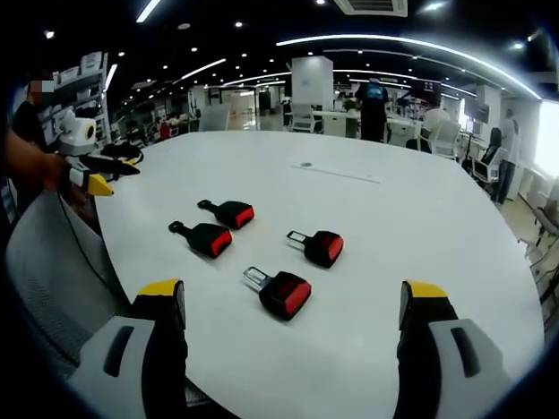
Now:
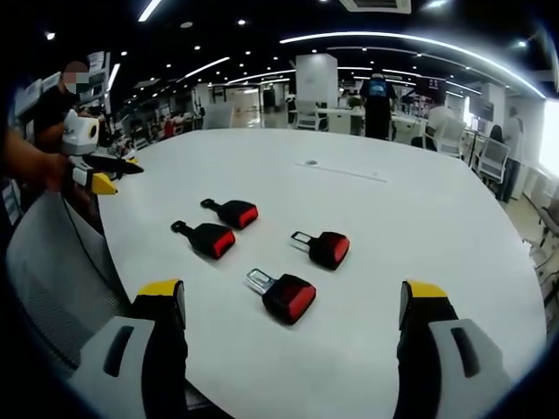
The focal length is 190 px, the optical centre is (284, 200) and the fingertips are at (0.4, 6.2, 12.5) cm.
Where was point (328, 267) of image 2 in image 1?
[323, 265]
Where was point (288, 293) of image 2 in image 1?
[285, 290]
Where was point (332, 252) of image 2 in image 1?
[327, 250]
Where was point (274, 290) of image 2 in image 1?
[270, 287]
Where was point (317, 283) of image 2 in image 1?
[312, 280]
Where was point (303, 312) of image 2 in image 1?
[299, 308]
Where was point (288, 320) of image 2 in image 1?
[284, 316]
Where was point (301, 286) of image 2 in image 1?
[297, 283]
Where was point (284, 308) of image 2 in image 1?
[281, 304]
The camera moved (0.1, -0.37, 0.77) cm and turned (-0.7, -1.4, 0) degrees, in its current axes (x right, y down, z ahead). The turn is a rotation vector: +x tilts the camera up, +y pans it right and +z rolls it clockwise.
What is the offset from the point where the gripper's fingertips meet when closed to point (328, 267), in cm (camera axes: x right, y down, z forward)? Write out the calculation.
Same point in image 1: (323, 265)
Lens distortion: small
Without the rotation = (323, 265) rotated by (0.7, 1.4, 0) degrees = (328, 263)
Shift in y = 263 - 267 = -4 px, too small to triangulate
Depth by eye ~ 25.7 cm
Right of the camera ~ 6.3 cm
Down from the camera ~ 9.7 cm
From the fingertips = (right, down, depth) - fingertips = (6.3, 9.7, 25.7) - (0.4, 6.2, 12.5) = (5.9, 3.5, 13.2) cm
Is that point where the fingertips would close? no
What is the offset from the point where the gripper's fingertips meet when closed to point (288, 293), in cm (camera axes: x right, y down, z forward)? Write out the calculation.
Same point in image 1: (285, 290)
Lens distortion: small
Without the rotation = (285, 290) rotated by (0.7, 1.4, 0) degrees = (290, 287)
Shift in y = 287 - 293 = -6 px, too small to triangulate
Depth by eye ~ 19.5 cm
Right of the camera ~ 0.5 cm
Down from the camera ~ 10.5 cm
From the fingertips = (right, down, depth) - fingertips = (0.5, 10.5, 19.5) - (0.4, 6.2, 12.5) = (0.1, 4.3, 7.0) cm
Is that point where the fingertips would close? no
